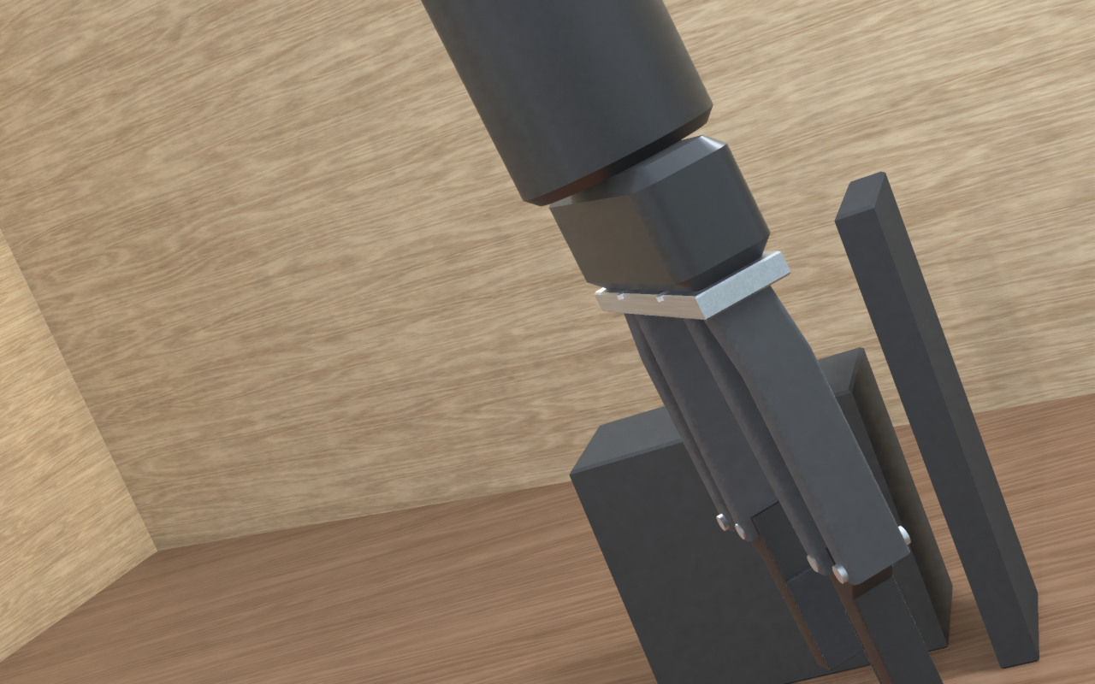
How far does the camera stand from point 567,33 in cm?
37.5

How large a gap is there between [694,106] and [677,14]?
2562mm

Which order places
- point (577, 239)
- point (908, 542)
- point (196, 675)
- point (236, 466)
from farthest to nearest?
1. point (236, 466)
2. point (196, 675)
3. point (577, 239)
4. point (908, 542)

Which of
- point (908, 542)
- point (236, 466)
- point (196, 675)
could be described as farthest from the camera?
point (236, 466)

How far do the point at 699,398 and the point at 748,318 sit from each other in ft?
0.207

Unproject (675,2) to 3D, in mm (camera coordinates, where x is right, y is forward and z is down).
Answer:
(222, 2882, -591)

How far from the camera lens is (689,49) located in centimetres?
290.4

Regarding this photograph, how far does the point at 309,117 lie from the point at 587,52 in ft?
10.204

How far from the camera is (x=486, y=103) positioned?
1.282ft

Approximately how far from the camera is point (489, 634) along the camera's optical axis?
9.240ft

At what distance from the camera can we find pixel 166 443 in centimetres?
407.8

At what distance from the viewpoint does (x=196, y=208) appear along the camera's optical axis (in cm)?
369.7

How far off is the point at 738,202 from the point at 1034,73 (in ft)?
7.831

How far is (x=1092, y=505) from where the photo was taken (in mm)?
2372

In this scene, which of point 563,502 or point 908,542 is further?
point 563,502

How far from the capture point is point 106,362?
13.362 feet

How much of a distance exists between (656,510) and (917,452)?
0.807 metres

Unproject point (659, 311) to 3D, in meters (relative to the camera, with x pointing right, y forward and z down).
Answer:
(0.027, 0.398, -0.007)

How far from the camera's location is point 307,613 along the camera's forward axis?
10.857ft

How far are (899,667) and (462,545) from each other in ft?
9.710

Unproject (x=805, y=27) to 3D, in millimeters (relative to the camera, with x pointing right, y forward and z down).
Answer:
(432, 2776, -526)

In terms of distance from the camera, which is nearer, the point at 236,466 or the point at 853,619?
the point at 853,619

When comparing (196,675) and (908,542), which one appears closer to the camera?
(908,542)
